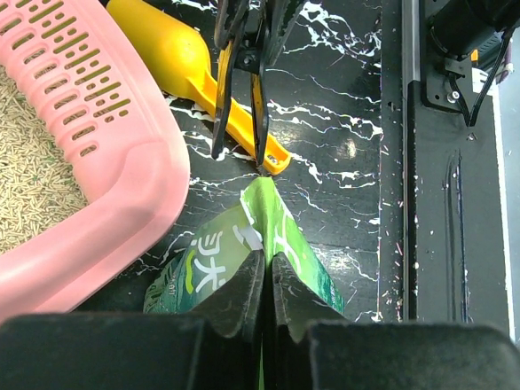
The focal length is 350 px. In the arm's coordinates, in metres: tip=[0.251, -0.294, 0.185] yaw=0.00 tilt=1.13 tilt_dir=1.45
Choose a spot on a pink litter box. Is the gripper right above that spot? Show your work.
Pink litter box: pixel (68, 57)
Spot straight below the gripper: (267, 260)
Gap right in the image ~ -0.118 m
Gap up in the image ~ 0.137 m
Image right, in the arm's axes = (cos(yaw), sin(yaw)) = (cos(0.00), sin(0.00)) = (1.000, 0.000)
Image up, in the arm's axes = (-sin(yaw), cos(yaw)) = (0.000, 1.000)
Move = gap right * image right + gap up * image up = -0.118 * (1.000, 0.000) + 0.137 * (0.000, 1.000) = (-0.118, 0.137) m
Goal = tip + move = (0.251, -0.294) + (-0.118, 0.137) = (0.133, -0.157) m
Distance to move = sqrt((-0.118)**2 + 0.137**2) = 0.181 m
Lined up (within 0.02 m)? 0.181 >= 0.02, so no
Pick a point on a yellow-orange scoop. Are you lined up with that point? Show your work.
Yellow-orange scoop: pixel (175, 52)
Spot straight below the gripper: (267, 260)
Gap right in the image ~ -0.055 m
Gap up in the image ~ 0.192 m
Image right, in the arm's axes = (cos(yaw), sin(yaw)) = (cos(0.00), sin(0.00)) = (1.000, 0.000)
Image up, in the arm's axes = (-sin(yaw), cos(yaw)) = (0.000, 1.000)
Move = gap right * image right + gap up * image up = -0.055 * (1.000, 0.000) + 0.192 * (0.000, 1.000) = (-0.055, 0.192) m
Goal = tip + move = (0.251, -0.294) + (-0.055, 0.192) = (0.196, -0.102) m
Distance to move = sqrt((-0.055)**2 + 0.192**2) = 0.200 m
Lined up (within 0.02 m)? 0.200 >= 0.02, so no
